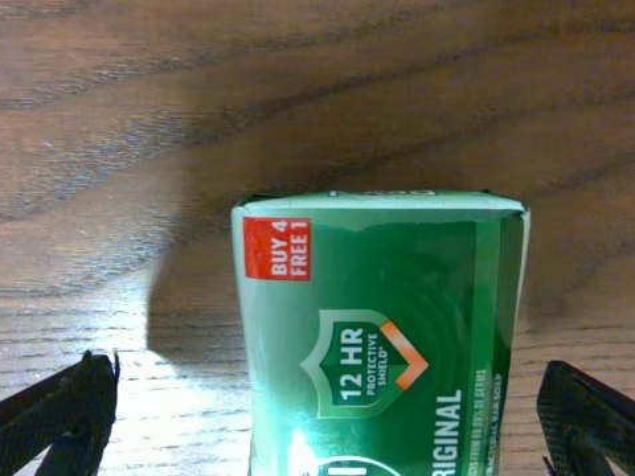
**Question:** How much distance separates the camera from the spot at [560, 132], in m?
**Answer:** 0.097

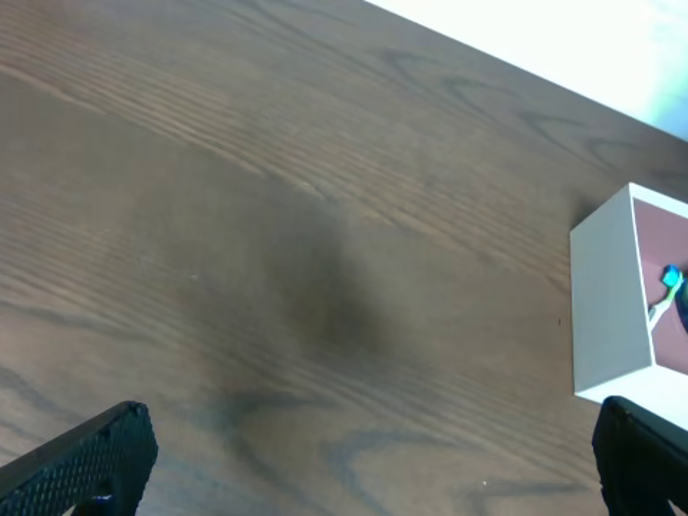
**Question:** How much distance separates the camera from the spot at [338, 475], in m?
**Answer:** 0.335

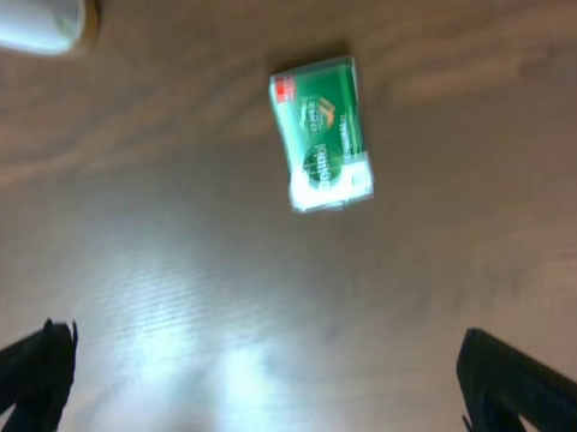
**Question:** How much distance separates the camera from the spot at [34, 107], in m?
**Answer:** 0.252

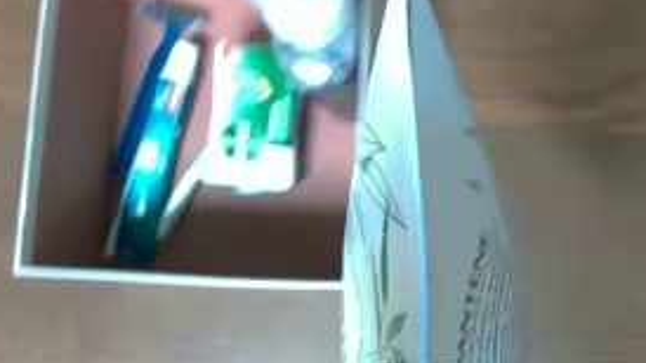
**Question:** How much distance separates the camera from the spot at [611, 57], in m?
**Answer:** 0.455

